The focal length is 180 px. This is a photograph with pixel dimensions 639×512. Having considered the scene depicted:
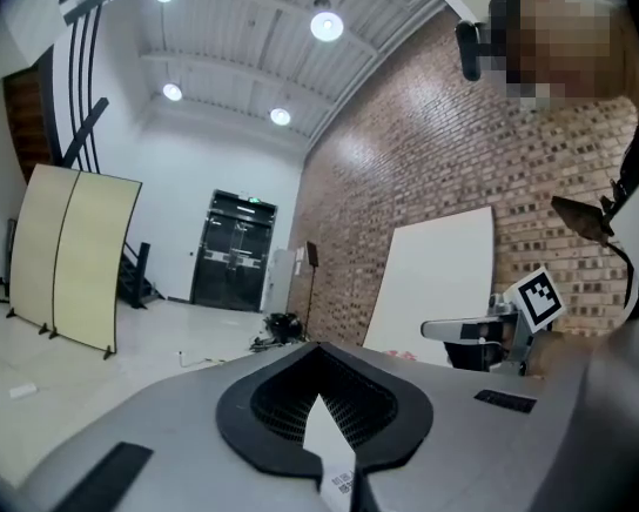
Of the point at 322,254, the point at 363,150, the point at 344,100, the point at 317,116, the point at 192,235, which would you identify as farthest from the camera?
the point at 317,116

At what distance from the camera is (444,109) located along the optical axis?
1.282m

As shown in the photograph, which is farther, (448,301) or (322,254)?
(322,254)

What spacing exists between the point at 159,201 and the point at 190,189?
93.2cm

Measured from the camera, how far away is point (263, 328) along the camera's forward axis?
3546 millimetres

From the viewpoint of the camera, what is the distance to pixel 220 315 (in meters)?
3.779

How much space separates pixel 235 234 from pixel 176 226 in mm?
1638

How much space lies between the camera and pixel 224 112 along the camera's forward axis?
4.364 m

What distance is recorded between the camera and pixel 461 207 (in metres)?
1.149

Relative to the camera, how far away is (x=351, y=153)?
2880mm

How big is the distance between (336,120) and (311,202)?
2278 millimetres

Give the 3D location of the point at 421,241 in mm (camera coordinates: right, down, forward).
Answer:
(839, -121, 1357)

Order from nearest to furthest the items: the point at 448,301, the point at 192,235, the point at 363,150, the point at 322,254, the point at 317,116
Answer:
the point at 448,301
the point at 363,150
the point at 322,254
the point at 192,235
the point at 317,116

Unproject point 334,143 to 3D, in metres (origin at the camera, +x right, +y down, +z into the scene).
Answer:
(0.347, -2.587, 3.693)

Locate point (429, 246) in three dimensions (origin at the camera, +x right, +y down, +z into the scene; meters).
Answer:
(0.860, -0.078, 1.271)

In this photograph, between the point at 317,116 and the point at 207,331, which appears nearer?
the point at 207,331

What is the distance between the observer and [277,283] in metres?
4.276

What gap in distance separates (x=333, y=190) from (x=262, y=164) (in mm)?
3220

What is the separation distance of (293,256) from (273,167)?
3.110 metres

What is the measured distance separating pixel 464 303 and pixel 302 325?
2.890 meters

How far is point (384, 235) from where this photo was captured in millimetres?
1874

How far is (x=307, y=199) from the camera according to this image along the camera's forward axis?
4.612 m
